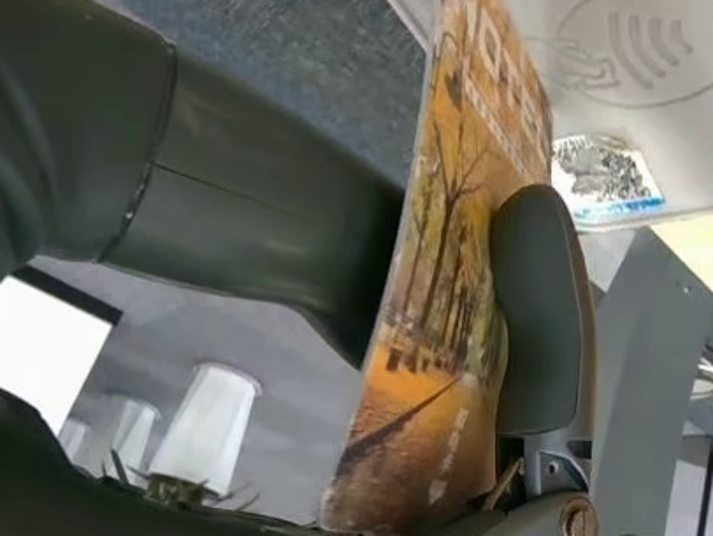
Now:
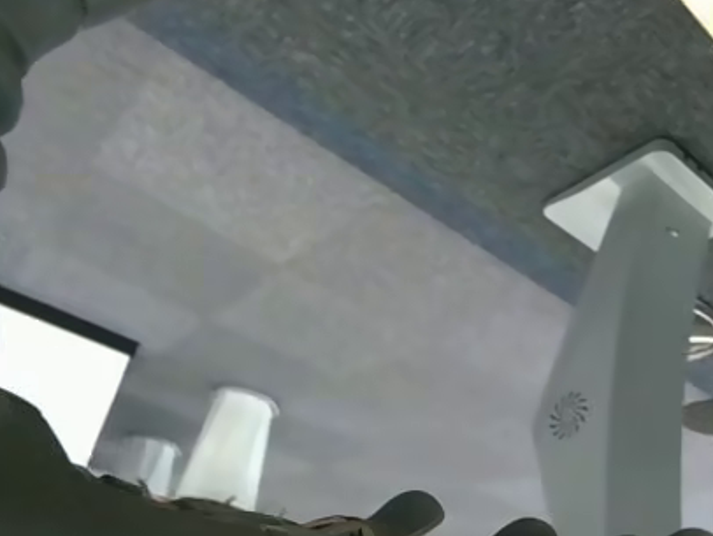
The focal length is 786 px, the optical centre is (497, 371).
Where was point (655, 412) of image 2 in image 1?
[644, 481]
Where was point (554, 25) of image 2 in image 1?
hidden
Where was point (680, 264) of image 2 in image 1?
[689, 320]
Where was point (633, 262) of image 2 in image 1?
[641, 310]
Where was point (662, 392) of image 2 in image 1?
[654, 460]
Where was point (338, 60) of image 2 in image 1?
[349, 72]
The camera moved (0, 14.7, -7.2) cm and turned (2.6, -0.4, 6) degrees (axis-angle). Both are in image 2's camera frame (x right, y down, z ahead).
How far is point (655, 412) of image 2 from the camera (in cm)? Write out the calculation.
In image 1: (644, 481)
Lens distortion: small
Corrected for the turn = (644, 481) rotated by (-2.6, 0.4, -6) degrees = (663, 501)
Parallax in y = 501 - 412 = 89 px
Pixels from centre = 501 - 371 = 130 px
Depth = (focal length × move down - pixels from centre × move ahead) / parallax = (786 × 14.7 - 130 × (-7.2)) / 89 = (11554.2 - (-936)) / 89 = 12490.2 / 89 = 140.3 cm
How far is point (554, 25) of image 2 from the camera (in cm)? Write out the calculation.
In image 1: hidden, so can't triangulate
Depth by eye ≈ 129.9 cm
